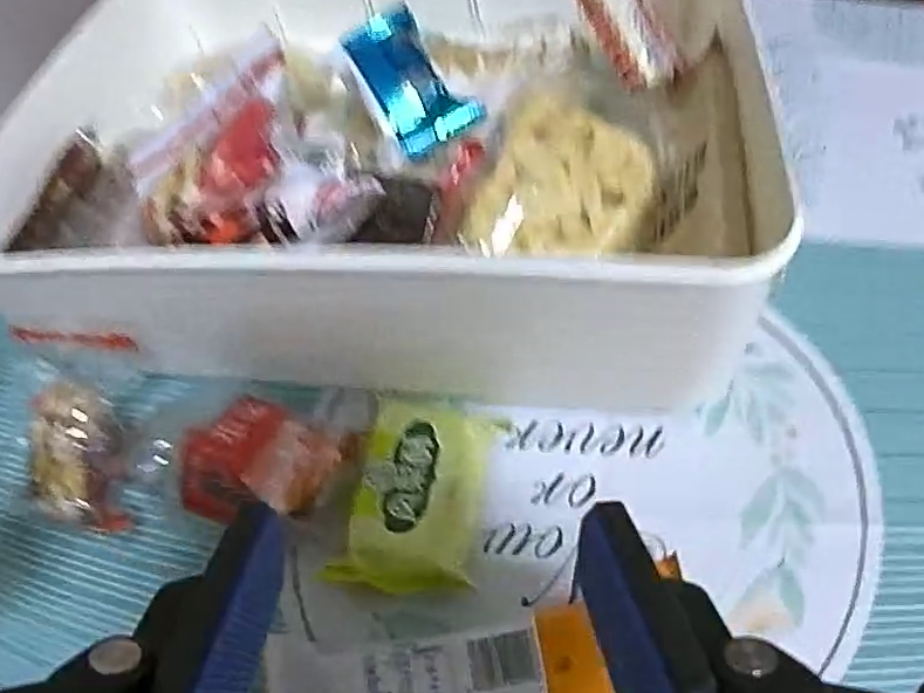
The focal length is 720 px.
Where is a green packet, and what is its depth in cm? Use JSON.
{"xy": [424, 473], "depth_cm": 22.0}
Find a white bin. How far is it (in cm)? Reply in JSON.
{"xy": [645, 330], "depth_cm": 18.5}
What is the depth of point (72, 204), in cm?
28.7
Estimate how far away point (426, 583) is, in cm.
20.6
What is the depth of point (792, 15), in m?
0.344
